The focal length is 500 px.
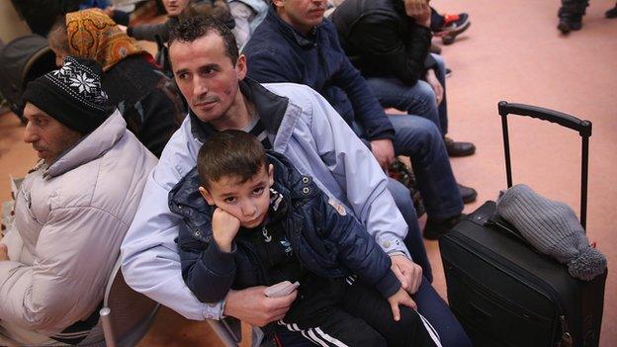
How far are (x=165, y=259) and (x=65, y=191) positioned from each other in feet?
1.20

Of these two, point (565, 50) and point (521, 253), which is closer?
point (521, 253)

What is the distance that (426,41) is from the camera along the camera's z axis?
215 cm

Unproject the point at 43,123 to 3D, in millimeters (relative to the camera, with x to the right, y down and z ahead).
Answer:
(-813, -154, 1544)

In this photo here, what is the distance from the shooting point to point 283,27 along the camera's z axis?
6.02ft

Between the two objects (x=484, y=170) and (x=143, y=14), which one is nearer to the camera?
(x=484, y=170)

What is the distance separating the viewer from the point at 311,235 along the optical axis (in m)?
1.26

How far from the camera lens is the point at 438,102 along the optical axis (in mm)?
2467

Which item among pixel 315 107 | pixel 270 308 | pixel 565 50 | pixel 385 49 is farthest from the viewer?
pixel 565 50

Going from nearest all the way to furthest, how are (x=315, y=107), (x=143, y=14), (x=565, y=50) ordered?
(x=315, y=107)
(x=565, y=50)
(x=143, y=14)

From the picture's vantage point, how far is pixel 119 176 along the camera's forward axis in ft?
4.89

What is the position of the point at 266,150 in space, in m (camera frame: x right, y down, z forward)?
(-0.11, -0.06, 1.35)

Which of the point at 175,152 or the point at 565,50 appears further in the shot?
the point at 565,50

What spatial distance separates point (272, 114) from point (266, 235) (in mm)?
351

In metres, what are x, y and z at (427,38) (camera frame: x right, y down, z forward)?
(0.51, -0.58, 2.15)

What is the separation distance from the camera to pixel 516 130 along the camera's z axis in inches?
109

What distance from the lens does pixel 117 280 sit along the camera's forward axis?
1.44 metres

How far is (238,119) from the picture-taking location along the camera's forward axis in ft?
4.73

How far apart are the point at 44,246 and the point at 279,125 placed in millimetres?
731

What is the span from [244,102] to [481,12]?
11.5 ft

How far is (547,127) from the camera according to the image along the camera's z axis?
9.05 feet

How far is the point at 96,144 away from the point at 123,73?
25.3 inches

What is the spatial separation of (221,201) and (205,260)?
14cm
